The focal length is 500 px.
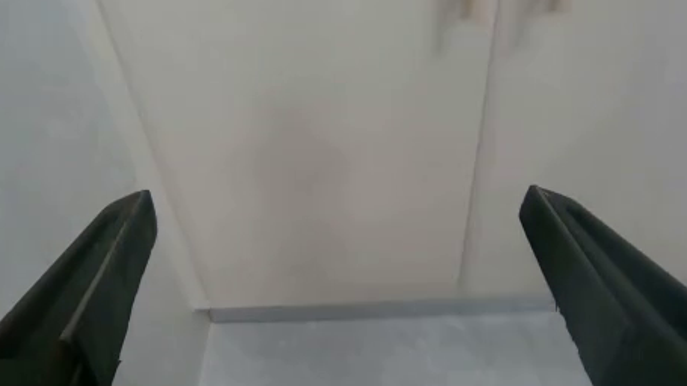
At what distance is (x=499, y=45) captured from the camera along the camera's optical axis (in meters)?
0.518

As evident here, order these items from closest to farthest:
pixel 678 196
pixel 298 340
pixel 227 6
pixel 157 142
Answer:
pixel 227 6 → pixel 157 142 → pixel 678 196 → pixel 298 340

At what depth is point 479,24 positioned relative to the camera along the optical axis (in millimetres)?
501

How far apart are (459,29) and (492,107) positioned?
0.103 m

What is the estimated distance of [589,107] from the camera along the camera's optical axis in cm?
57.0

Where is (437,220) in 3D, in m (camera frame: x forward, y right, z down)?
(0.657, 0.121, 0.037)

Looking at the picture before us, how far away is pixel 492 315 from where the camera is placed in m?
0.854

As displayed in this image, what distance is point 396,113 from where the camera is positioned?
0.556 metres

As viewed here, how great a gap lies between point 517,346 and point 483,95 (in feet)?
1.517

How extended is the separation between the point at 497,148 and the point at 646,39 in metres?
0.175

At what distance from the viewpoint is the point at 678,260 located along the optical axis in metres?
0.732

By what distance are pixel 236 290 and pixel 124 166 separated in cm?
25.1

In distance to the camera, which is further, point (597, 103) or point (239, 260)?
point (239, 260)

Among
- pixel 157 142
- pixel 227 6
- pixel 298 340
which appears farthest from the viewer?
pixel 298 340

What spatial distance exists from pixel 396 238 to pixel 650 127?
12.61 inches

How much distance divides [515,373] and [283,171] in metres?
0.502

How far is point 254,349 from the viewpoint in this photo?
80.6 cm

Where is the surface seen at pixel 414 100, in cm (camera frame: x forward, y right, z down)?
(54.7, 7.5, -10.0)

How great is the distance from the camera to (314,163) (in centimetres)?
58.9

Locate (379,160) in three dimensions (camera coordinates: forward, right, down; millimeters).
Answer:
(592, 41, -38)

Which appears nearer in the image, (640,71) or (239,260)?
(640,71)

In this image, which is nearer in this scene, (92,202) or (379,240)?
(92,202)

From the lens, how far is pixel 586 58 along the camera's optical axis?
0.533 metres
